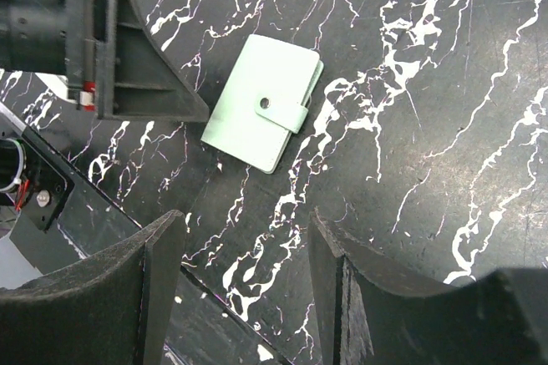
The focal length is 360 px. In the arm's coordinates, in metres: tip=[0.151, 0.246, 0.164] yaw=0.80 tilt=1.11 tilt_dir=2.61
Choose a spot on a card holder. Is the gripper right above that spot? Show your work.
Card holder: pixel (261, 109)
Going straight down, the gripper lands at: (335, 229)
Offset right in the picture: about -0.052 m
Offset up in the picture: about 0.099 m
Picture right, in the arm's axes = (cos(yaw), sin(yaw)) = (cos(0.80), sin(0.80)) = (0.697, 0.717)
Picture up, in the arm's axes = (-sin(yaw), cos(yaw)) = (-0.717, 0.697)
Move = offset right * picture right + offset up * picture up = -0.052 * (0.697, 0.717) + 0.099 * (-0.717, 0.697) = (-0.107, 0.032) m
New position = tip + move = (0.151, 0.246) + (-0.107, 0.032) = (0.044, 0.278) m
Length of the move = sqrt((-0.107)^2 + 0.032^2) = 0.112 m
Lined up (within 0.02 m)? 0.112 >= 0.02, so no
